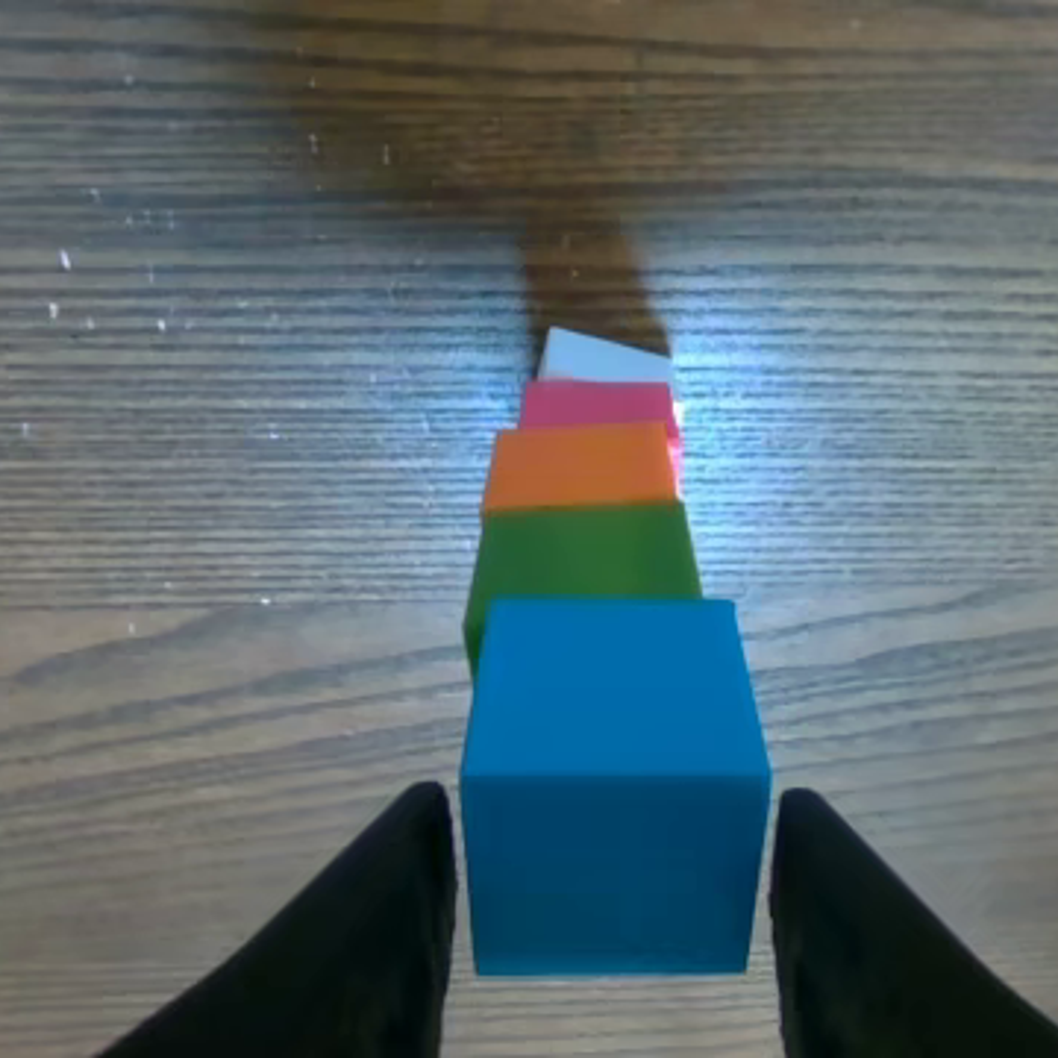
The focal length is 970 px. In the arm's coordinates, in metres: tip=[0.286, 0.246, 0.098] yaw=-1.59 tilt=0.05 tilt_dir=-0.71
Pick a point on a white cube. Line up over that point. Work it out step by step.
White cube: at (603, 357)
Where the gripper would land: (619, 834)
Offset right in the image ≈ -0.001 m
Offset up in the image ≈ 0.020 m
Image right, in the arm's axes = (cos(yaw), sin(yaw)) = (cos(-1.59), sin(-1.59)) = (-0.019, -1.000)
Image up, in the arm's axes = (-sin(yaw), cos(yaw)) = (1.000, -0.019)
Move = offset right × image right + offset up × image up = -0.001 × (-0.019, -1.000) + 0.020 × (1.000, -0.019) = (0.020, 0.001) m
Target = tip + move = (0.286, 0.246) + (0.020, 0.001) = (0.306, 0.247) m
Distance to move = √(0.020² + 0.001²) = 0.02002 m
Already lined up (within 0.02 m)? 0.02002 ≥ 0.02, so no
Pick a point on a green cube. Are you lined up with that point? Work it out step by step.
Green cube: at (583, 553)
Where the gripper would land: (619, 834)
Offset right in the image ≈ -0.003 m
Offset up in the image ≈ 0.018 m
Image right, in the arm's axes = (cos(yaw), sin(yaw)) = (cos(-1.59), sin(-1.59)) = (-0.019, -1.000)
Image up, in the arm's axes = (-sin(yaw), cos(yaw)) = (1.000, -0.019)
Move = offset right × image right + offset up × image up = -0.003 × (-0.019, -1.000) + 0.018 × (1.000, -0.019) = (0.018, 0.003) m
Target = tip + move = (0.286, 0.246) + (0.018, 0.003) = (0.304, 0.249) m
Distance to move = √(0.018² + 0.003²) = 0.018 m
Lined up (within 0.02 m)? 0.018 < 0.02, so yes
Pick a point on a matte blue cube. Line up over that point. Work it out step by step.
Matte blue cube: at (612, 780)
Where the gripper would land: (619, 834)
Offset right in the image ≈ 0.000 m
Offset up in the image ≈ 0.018 m
Image right, in the arm's axes = (cos(yaw), sin(yaw)) = (cos(-1.59), sin(-1.59)) = (-0.019, -1.000)
Image up, in the arm's axes = (-sin(yaw), cos(yaw)) = (1.000, -0.019)
Move = offset right × image right + offset up × image up = 0.000 × (-0.019, -1.000) + 0.018 × (1.000, -0.019) = (0.018, 0.000) m
Target = tip + move = (0.286, 0.246) + (0.018, 0.000) = (0.304, 0.246) m
Distance to move = √(0.018² + 0.000²) = 0.018 m
Already lined up (within 0.02 m)? 0.018 < 0.02, so yes
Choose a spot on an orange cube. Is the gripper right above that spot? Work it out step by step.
Orange cube: at (580, 465)
Where the gripper would land: (619, 834)
Offset right in the image ≈ -0.004 m
Offset up in the image ≈ 0.022 m
Image right, in the arm's axes = (cos(yaw), sin(yaw)) = (cos(-1.59), sin(-1.59)) = (-0.019, -1.000)
Image up, in the arm's axes = (-sin(yaw), cos(yaw)) = (1.000, -0.019)
Move = offset right × image right + offset up × image up = -0.004 × (-0.019, -1.000) + 0.022 × (1.000, -0.019) = (0.022, 0.004) m
Target = tip + move = (0.286, 0.246) + (0.022, 0.004) = (0.308, 0.250) m
Distance to move = √(0.022² + 0.004²) = 0.022 m
Lined up (within 0.02 m)? 0.022 ≥ 0.02, so no
